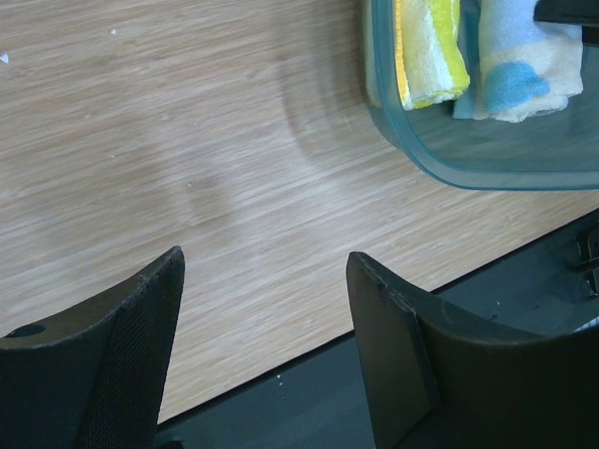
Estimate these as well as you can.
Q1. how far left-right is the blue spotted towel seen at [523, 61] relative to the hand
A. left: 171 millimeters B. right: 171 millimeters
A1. B.

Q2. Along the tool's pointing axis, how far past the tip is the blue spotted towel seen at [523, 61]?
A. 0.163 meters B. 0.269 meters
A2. A.

